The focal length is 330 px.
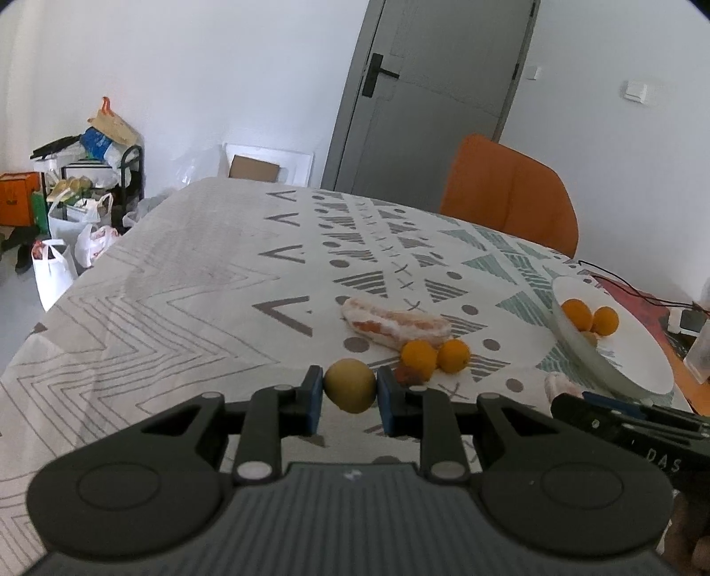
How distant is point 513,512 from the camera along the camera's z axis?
44mm

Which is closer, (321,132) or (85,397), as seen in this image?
(85,397)

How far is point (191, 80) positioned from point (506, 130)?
1.669 metres

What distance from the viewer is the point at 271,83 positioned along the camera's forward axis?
4.319 ft

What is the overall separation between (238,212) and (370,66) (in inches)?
55.05

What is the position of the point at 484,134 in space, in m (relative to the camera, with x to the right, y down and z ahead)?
(0.725, -0.887, 1.557)

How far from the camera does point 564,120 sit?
1080 millimetres

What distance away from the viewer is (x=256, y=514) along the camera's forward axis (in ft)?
0.150

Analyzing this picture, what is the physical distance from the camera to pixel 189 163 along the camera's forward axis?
1.330 metres

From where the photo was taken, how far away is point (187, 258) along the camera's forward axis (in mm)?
262

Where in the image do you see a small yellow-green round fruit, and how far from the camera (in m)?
(349, 387), 0.133 m

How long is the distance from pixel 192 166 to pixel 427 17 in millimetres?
1370

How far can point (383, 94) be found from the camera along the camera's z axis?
4.594 feet

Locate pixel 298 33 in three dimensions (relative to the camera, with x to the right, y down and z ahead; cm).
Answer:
(-25.4, -124.5, 117.6)

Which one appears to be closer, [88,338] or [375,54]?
[88,338]

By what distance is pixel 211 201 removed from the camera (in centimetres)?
37.5

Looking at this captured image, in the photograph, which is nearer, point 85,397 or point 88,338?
point 85,397

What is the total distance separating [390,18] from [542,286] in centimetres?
152.4
